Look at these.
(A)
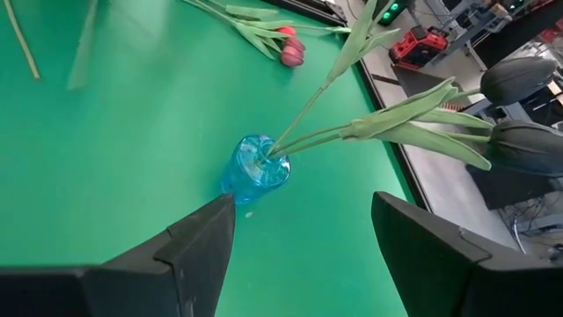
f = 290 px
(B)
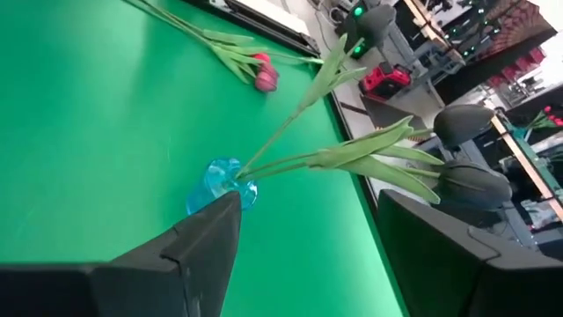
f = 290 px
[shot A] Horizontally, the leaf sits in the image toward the right.
